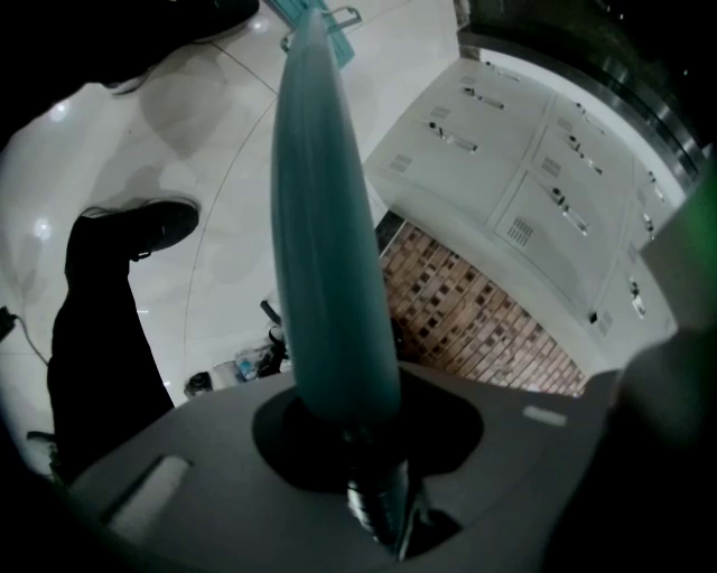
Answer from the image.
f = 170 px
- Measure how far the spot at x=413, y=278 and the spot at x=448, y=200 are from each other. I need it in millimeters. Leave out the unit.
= 501
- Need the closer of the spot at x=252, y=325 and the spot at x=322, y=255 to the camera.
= spot at x=322, y=255
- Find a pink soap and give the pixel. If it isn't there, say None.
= None
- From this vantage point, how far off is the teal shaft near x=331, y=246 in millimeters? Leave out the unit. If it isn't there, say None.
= 71
